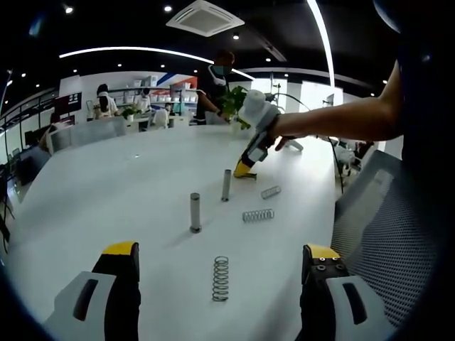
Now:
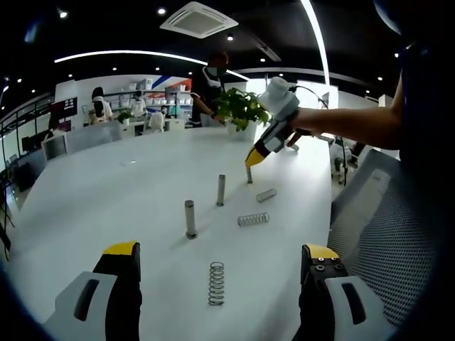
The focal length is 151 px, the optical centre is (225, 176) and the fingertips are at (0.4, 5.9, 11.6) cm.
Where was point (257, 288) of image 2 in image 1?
[260, 284]
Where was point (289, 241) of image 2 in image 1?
[291, 240]
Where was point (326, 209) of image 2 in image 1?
[330, 209]
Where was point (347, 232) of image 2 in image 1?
[350, 232]
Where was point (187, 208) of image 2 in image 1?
[192, 201]
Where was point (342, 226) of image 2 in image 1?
[345, 226]
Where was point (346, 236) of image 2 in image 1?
[349, 236]
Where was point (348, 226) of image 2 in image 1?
[351, 226]
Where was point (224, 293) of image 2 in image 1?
[228, 288]
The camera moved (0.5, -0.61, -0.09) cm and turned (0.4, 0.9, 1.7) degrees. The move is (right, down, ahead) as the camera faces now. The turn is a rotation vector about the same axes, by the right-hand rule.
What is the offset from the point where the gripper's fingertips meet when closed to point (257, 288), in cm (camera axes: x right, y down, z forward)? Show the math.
In image 1: (260, 284)
Lens distortion: too large to triangulate
Depth by eye ≈ 13.0 cm
Right of the camera ≈ 3.5 cm
Down from the camera ≈ 12.4 cm
Offset = (right, down, depth) − fingertips = (3.5, 12.4, 13.0) − (0.4, 5.9, 11.6) = (3.1, 6.5, 1.4) cm
Would closing now pinch that exact spot? no
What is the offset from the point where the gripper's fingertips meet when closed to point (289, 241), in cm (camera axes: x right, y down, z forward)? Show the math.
In image 1: (291, 240)
Lens distortion: too large to triangulate
Depth by eye ≈ 19.5 cm
Right of the camera ≈ 9.6 cm
Down from the camera ≈ 9.8 cm
Offset = (right, down, depth) − fingertips = (9.6, 9.8, 19.5) − (0.4, 5.9, 11.6) = (9.2, 3.9, 7.9) cm
Would closing now pinch that exact spot? no
